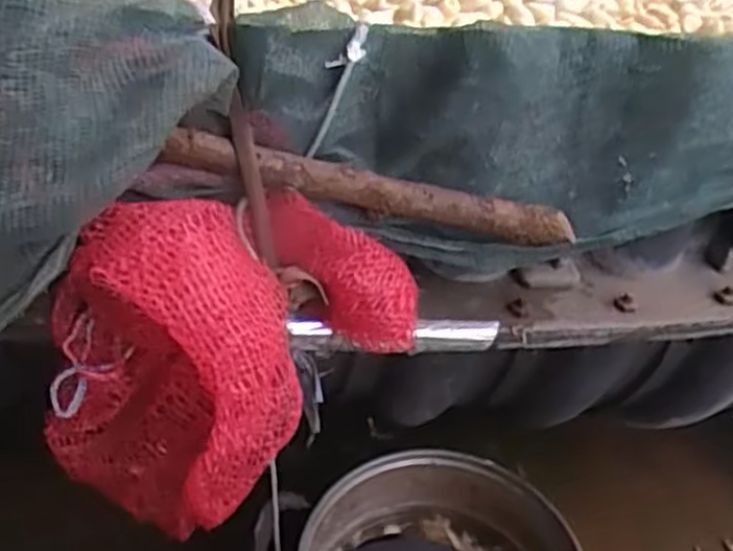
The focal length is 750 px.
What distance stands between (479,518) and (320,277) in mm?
482

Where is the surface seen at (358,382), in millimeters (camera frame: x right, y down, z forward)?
(-7, 96, 679)

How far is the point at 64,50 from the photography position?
0.392m

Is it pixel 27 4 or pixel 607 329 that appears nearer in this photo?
pixel 27 4

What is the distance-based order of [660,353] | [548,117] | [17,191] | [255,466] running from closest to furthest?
[17,191] < [255,466] < [548,117] < [660,353]

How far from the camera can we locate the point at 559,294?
0.554 m

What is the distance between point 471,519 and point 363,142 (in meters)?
0.514

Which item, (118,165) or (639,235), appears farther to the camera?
(639,235)

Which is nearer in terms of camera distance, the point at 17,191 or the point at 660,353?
the point at 17,191

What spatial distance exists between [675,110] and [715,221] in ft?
0.441

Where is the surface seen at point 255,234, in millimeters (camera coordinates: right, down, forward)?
(-71, -26, 480)

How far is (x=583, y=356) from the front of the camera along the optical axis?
0.640 meters

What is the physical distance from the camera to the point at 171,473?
470 millimetres

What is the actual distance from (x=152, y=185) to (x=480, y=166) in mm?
209

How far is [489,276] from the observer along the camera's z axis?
1.807ft

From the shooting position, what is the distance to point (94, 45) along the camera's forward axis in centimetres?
40.5

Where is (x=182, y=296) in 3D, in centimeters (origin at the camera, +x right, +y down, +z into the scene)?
(-9.9, 1.1, 40.4)

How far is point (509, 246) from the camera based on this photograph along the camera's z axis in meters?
0.506

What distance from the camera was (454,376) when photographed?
634 mm

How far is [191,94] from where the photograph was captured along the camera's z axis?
1.347 feet

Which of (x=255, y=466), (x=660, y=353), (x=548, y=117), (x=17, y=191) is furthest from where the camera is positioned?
(x=660, y=353)

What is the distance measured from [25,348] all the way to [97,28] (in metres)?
0.371

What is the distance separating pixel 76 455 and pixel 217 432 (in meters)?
0.121
